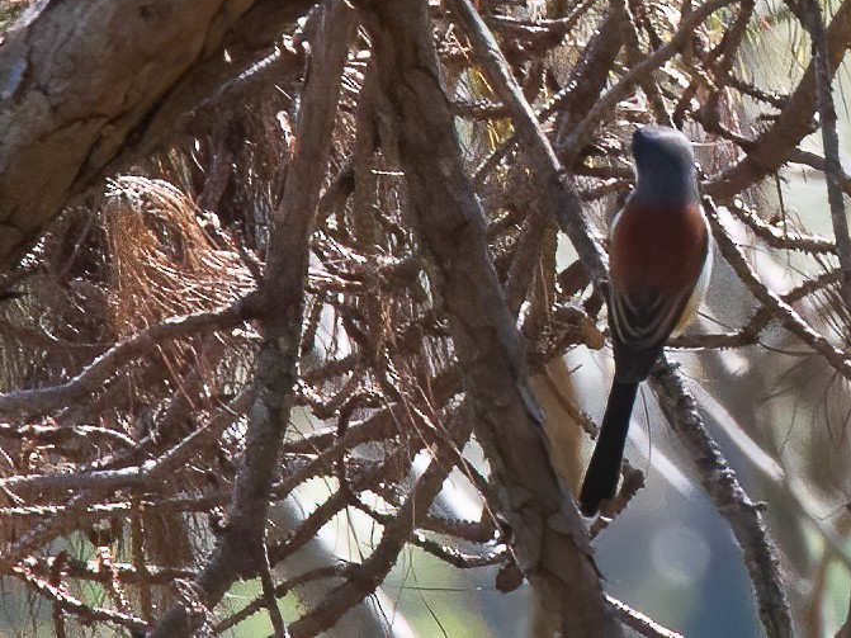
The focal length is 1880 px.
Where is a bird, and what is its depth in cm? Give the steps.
Location: (648, 286)
Endpoints: (595, 514), (679, 133)
Span in pixels = sqrt((679 - 595)^2 + (514 - 133)^2) = 390 px
Physical span ≈ 21.0 cm
Depth = focal length * physical span / span in pixels = 1880 * 21.0 / 390 = 101.2 cm
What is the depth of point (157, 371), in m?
1.144
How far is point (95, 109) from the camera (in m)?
0.731
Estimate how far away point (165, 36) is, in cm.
73.4
